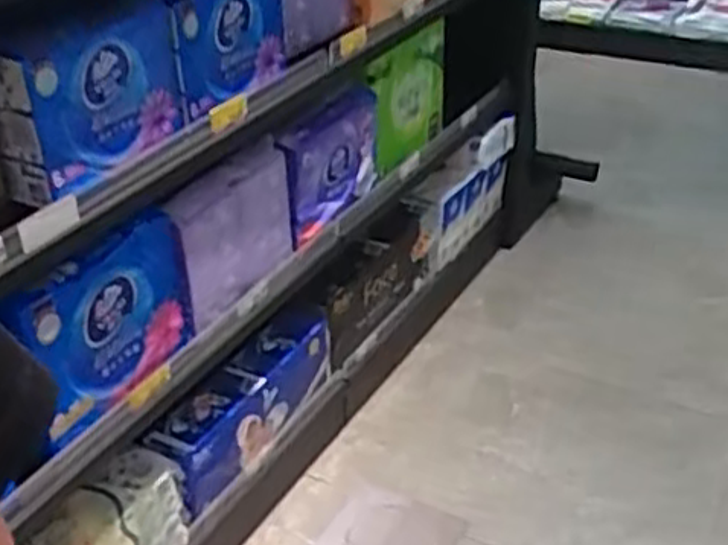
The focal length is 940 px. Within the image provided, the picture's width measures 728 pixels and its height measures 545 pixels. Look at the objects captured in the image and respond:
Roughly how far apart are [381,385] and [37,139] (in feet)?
4.36

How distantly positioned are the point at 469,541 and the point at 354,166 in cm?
79.1

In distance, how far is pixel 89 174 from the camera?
50.97 inches

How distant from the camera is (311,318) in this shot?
6.641 feet

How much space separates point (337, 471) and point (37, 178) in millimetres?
1078

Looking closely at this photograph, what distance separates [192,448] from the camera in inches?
64.77

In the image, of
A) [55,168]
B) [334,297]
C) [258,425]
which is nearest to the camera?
[55,168]

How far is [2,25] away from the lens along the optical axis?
1163 mm

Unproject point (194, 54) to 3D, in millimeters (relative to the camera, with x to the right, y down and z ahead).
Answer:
(-258, -332, 1430)

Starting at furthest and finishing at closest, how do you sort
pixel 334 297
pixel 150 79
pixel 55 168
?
pixel 334 297
pixel 150 79
pixel 55 168

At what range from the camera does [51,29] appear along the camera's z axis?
47.87 inches

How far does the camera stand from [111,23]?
50.94 inches

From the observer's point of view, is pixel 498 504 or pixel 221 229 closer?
pixel 221 229

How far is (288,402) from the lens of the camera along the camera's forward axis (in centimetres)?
193.8

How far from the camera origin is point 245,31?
156.7 centimetres

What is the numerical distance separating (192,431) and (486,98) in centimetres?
134.7

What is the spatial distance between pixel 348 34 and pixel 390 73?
0.22m

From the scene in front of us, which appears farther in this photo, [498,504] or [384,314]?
[384,314]

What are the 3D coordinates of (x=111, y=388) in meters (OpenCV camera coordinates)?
(-0.380, 0.176, 1.409)

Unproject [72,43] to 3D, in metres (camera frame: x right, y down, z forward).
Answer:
(-0.378, -0.297, 1.217)

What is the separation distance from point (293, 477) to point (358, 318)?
0.38m

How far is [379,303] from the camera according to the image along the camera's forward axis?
2185 millimetres

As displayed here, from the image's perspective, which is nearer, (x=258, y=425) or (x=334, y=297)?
(x=258, y=425)
